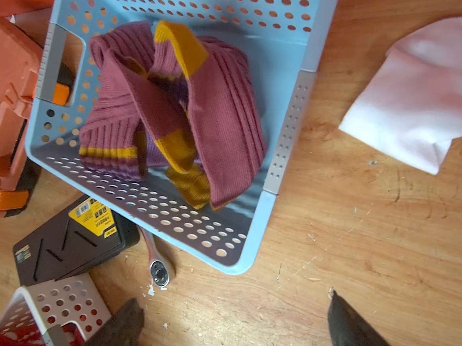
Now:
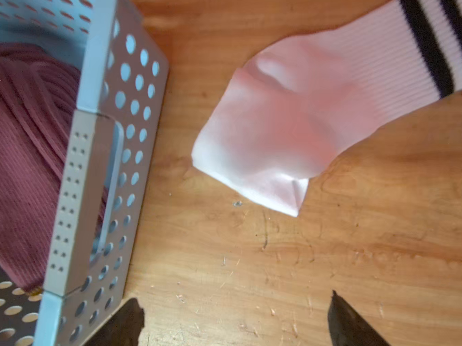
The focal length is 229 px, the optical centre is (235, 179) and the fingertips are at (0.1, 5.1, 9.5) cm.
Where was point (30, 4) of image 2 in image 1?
[233, 6]
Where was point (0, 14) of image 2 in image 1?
[199, 16]
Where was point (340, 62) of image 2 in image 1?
out of view
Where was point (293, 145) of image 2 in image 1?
[447, 109]
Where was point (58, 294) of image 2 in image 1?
[274, 193]
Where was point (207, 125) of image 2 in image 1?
[363, 94]
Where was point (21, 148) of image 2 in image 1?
[228, 104]
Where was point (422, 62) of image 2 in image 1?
out of view
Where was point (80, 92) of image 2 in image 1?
[305, 58]
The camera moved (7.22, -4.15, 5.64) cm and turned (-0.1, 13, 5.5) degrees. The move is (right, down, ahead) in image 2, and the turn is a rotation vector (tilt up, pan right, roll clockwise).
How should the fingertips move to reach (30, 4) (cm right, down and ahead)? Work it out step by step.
Same point in image 1: (233, 6)
Lens distortion: small
Corrected for the turn = (233, 6) rotated by (0.1, -13, -5.5) degrees = (163, 3)
Parallax in x = 163 − 30 = 133 px
Pixels from centre = 163 − 235 = -72 px
Depth = (focal length × move right − pixels from centre × move ahead) ÷ parallax = (229 × 7.22 − (-72) × 5.64) ÷ 133 = (1653.38 − (-406.08)) ÷ 133 = 2059.46 ÷ 133 = 15.5 cm
Right of the camera ≈ -13.9 cm
Down from the camera ≈ -11.1 cm
Offset = (right, down, depth) − fingertips = (-13.9, -11.1, 15.5) − (0.1, 5.1, 9.5) = (-14.0, -16.2, 6.0) cm
Between the fingers? no
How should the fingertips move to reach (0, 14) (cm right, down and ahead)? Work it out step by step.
Same point in image 1: (199, 16)
Lens distortion: small
Corrected for the turn = (199, 16) rotated by (0.1, -13, -5.5) degrees = (126, 10)
Parallax in x = 126 − 0 = 126 px
Pixels from centre = 126 − 235 = -109 px
Depth = (focal length × move right − pixels from centre × move ahead) ÷ parallax = (229 × 7.22 − (-109) × 5.64) ÷ 126 = (1653.38 − (-614.76)) ÷ 126 = 2268.14 ÷ 126 = 18.0 cm
Right of the camera ≈ -18.5 cm
Down from the camera ≈ -12.2 cm
Offset = (right, down, depth) − fingertips = (-18.5, -12.2, 18.0) − (0.1, 5.1, 9.5) = (-18.6, -17.3, 8.5) cm
Between the fingers? no
